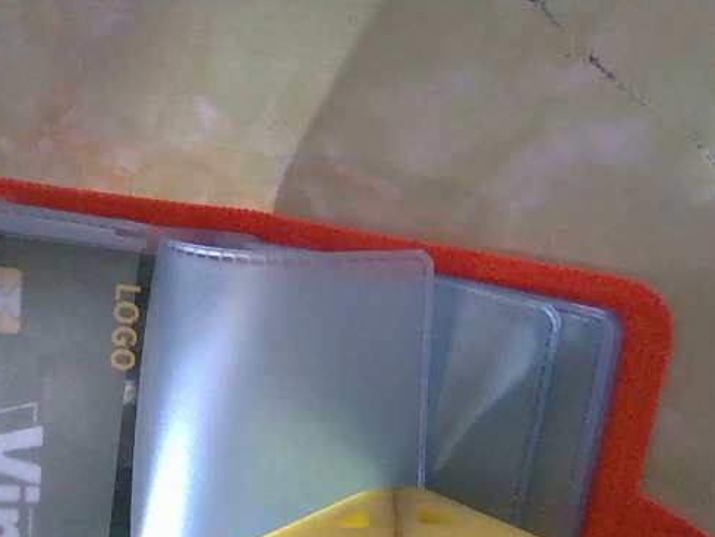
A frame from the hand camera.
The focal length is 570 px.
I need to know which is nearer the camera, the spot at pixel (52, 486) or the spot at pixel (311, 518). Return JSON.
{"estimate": "spot at pixel (311, 518)"}
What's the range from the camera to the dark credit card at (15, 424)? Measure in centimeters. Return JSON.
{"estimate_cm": 10}
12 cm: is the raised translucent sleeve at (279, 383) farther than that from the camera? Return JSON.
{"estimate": false}
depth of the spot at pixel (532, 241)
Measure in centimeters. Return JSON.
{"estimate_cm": 9}
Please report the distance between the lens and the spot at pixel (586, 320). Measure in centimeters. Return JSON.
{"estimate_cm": 8}
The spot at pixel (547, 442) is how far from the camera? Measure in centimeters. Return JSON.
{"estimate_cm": 8}
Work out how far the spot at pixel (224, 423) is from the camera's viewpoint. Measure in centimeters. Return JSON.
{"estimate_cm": 10}
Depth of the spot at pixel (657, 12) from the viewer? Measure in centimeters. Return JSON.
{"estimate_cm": 8}
